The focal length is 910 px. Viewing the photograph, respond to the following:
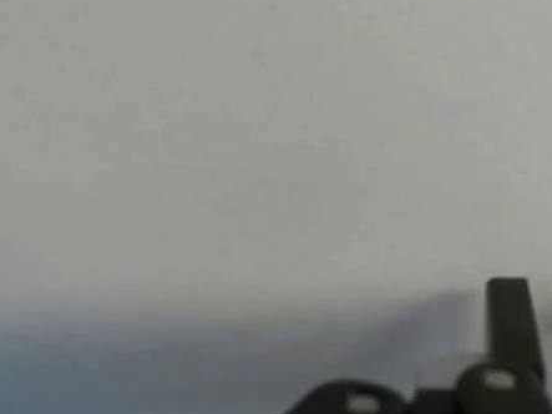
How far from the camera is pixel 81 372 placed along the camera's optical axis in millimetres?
203

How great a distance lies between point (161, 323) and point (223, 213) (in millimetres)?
29

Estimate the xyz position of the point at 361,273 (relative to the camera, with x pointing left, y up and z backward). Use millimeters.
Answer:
(-17, -13, -182)

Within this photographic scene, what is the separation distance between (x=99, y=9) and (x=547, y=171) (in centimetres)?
8.5

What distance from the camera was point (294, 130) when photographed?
17.2cm

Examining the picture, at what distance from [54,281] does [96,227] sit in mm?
16

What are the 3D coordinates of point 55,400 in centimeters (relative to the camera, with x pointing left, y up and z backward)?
(4.6, -4.2, -20.7)

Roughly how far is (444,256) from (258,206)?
3.7cm

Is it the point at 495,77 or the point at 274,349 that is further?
the point at 274,349

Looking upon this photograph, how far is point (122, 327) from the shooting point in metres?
0.196

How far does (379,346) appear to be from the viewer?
189 millimetres

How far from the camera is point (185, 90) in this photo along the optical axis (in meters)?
0.172

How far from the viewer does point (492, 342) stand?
137mm

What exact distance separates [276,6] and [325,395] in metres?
0.073

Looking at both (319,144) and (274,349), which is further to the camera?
(274,349)

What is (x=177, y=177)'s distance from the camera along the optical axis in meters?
0.180

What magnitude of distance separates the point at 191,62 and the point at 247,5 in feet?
0.049

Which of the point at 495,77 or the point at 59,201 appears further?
the point at 59,201

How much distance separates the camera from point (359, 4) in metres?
0.160

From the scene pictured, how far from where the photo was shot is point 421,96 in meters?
0.165

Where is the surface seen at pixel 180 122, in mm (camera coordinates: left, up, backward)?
(17, 15, -175)
